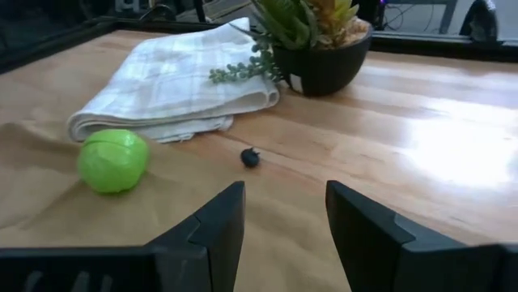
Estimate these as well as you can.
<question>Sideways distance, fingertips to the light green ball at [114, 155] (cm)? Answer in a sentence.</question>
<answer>In the left-right direction, the light green ball at [114, 155] is displaced from the claw by 11.9 cm left.</answer>
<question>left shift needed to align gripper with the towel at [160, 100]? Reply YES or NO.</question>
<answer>YES</answer>
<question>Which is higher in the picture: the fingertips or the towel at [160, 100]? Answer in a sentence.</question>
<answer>In the picture, the towel at [160, 100] appears higher than the fingertips.</answer>
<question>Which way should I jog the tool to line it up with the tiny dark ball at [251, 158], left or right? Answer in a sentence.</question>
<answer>To line up with the tiny dark ball at [251, 158], the gripper must shift left.</answer>
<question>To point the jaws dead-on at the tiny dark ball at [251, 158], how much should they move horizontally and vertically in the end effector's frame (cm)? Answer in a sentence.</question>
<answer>Aligning the claw with the tiny dark ball at [251, 158] in the end effector's frame takes 2.0 cm left and 2.7 cm down.</answer>
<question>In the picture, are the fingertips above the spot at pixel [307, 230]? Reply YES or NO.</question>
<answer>YES.</answer>
